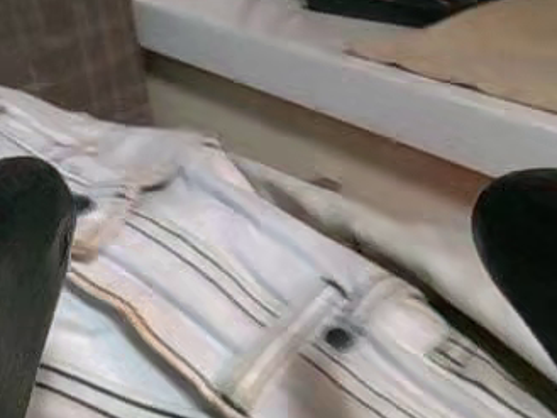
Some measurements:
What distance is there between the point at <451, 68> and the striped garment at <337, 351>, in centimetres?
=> 27.8 centimetres.
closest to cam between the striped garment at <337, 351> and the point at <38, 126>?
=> The striped garment at <337, 351>.
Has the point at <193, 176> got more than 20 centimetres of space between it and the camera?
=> Yes.
